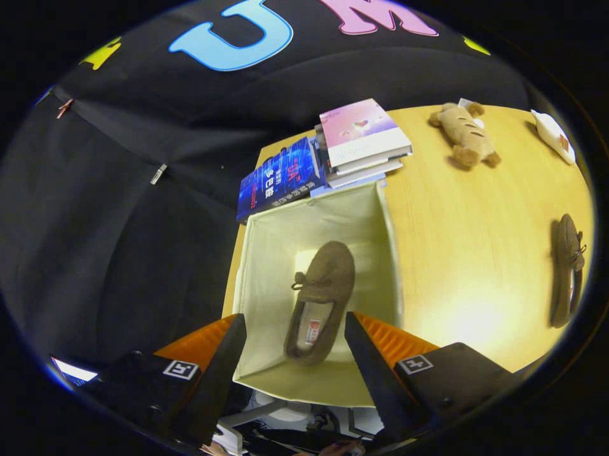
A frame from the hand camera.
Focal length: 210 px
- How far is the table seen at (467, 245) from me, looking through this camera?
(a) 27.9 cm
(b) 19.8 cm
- (a) 27.9 cm
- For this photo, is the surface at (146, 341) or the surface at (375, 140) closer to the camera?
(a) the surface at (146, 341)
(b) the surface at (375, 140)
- (b) the surface at (375, 140)
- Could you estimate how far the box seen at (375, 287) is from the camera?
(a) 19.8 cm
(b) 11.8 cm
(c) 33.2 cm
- (c) 33.2 cm
